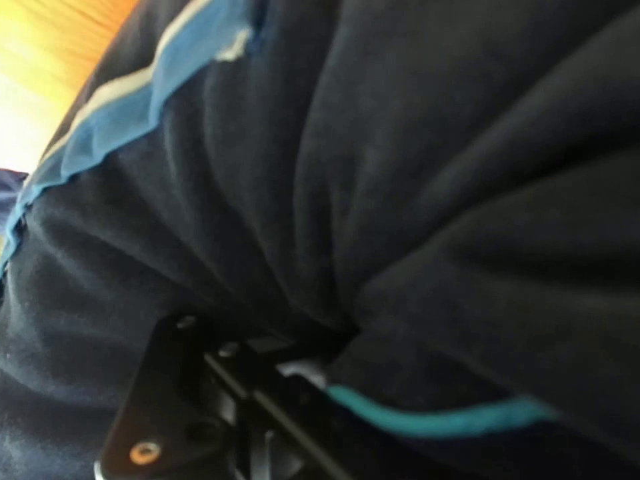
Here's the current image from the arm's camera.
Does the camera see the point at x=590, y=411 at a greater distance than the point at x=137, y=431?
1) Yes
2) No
2
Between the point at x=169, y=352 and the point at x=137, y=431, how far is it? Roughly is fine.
2 cm
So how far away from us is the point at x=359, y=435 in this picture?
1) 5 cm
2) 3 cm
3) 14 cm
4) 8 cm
4
